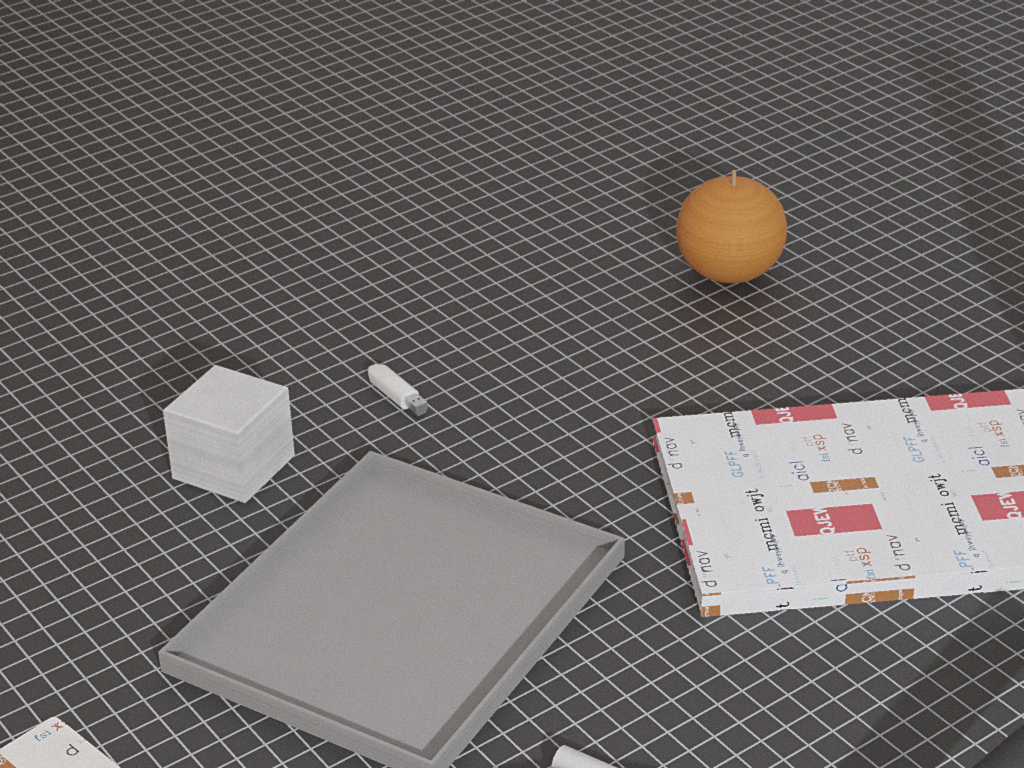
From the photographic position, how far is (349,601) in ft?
3.597

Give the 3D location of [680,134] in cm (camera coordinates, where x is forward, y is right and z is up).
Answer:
(151.4, 12.0, 17.8)

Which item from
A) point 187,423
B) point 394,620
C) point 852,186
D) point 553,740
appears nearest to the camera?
point 553,740

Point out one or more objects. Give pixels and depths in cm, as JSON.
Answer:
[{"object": "cube", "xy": [229, 433], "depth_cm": 114.5}, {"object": "plug", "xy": [397, 389], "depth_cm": 124.0}]

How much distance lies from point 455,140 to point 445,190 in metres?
0.072

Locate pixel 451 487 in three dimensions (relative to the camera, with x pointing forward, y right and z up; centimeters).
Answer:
(116.5, -3.3, -5.7)

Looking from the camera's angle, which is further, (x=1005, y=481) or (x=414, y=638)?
(x=1005, y=481)

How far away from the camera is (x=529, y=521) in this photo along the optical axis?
114.7 cm

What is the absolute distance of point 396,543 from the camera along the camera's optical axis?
1.135 metres

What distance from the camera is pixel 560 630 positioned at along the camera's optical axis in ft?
3.531

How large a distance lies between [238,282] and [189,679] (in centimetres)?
37.6

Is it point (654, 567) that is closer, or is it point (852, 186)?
point (654, 567)

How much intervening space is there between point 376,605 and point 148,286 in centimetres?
35.8

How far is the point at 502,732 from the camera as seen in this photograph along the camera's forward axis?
3.346 ft

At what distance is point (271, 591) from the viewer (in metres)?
1.104

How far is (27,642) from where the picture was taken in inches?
42.50

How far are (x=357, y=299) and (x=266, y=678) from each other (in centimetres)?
35.4

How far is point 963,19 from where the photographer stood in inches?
65.40
